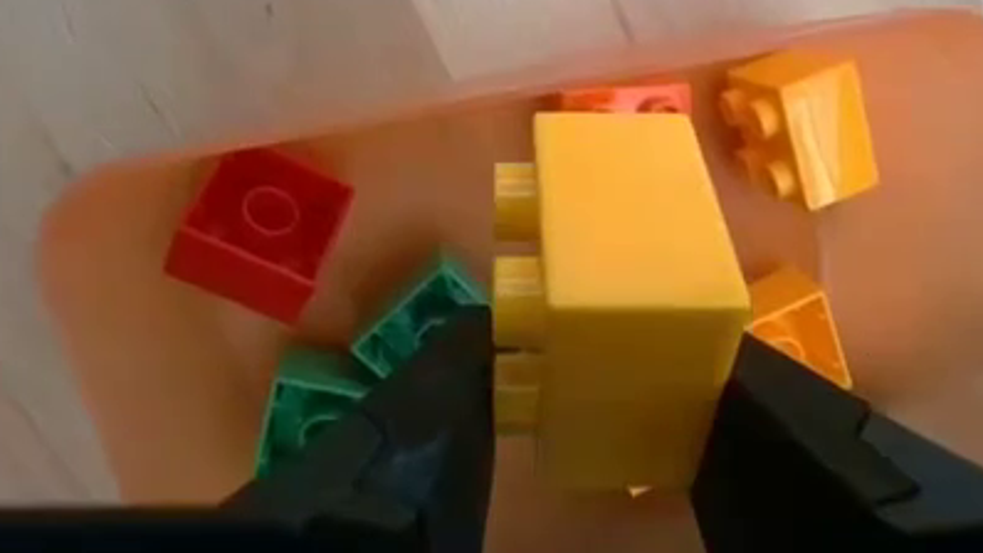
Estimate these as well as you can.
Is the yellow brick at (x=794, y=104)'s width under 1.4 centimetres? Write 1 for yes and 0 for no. 0
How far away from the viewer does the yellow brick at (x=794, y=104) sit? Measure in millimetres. It's 185 millimetres away.
